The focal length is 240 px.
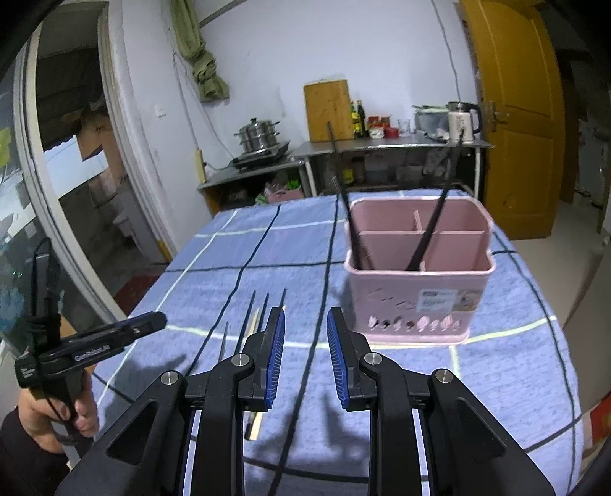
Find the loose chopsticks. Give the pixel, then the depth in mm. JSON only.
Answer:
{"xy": [248, 321], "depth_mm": 333}

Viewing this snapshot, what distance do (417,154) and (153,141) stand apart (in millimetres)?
1672

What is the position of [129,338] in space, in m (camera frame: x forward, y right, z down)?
(0.157, -0.154, 0.073)

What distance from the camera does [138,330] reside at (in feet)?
0.568

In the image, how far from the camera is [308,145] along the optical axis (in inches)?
56.27

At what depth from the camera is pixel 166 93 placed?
1016mm

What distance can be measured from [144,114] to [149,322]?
134.5 cm

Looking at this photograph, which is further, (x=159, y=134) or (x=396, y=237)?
(x=159, y=134)

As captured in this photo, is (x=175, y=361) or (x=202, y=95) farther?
(x=202, y=95)

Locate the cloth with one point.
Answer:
(496, 362)

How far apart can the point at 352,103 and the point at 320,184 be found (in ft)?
2.041

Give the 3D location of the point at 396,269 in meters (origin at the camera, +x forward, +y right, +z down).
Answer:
(0.239, 0.100, 0.014)

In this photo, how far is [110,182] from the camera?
2.204 metres

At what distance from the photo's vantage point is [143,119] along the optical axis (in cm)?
91.3

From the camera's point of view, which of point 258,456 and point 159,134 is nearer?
point 258,456

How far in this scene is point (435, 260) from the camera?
0.220 metres

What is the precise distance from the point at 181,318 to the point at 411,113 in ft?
5.584

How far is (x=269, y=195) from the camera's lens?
54.62 inches

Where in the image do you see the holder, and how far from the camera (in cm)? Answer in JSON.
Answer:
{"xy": [418, 274], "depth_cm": 18.4}

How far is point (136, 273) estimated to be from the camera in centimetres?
201.6
